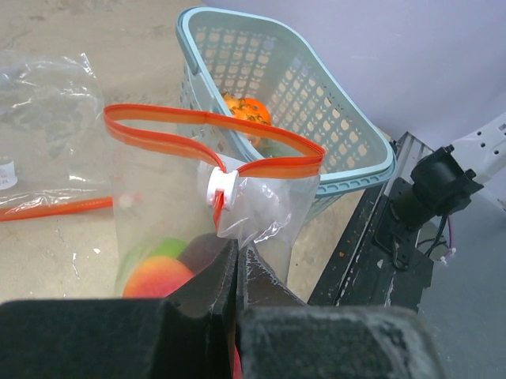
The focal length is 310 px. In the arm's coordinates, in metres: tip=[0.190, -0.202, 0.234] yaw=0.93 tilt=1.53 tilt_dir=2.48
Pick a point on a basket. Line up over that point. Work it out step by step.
Basket: pixel (239, 54)
Going straight down, the gripper lands at: (172, 348)
Gap right in the picture: about 0.017 m
Gap up in the picture: about 0.370 m
Picture right, in the arm's axes = (cos(yaw), sin(yaw)) = (cos(0.93), sin(0.93)) = (0.598, 0.802)
Picture up, in the arm's axes = (-sin(yaw), cos(yaw)) = (-0.802, 0.598)
Move = gap right * picture right + gap up * picture up = 0.017 * (0.598, 0.802) + 0.370 * (-0.802, 0.598) = (-0.287, 0.235) m
New position = tip + move = (0.190, -0.202) + (-0.287, 0.235) = (-0.097, 0.033) m
Length of the move = sqrt((-0.287)^2 + 0.235^2) = 0.371 m
Lined up to begin with (within 0.02 m)? 0.371 >= 0.02, so no
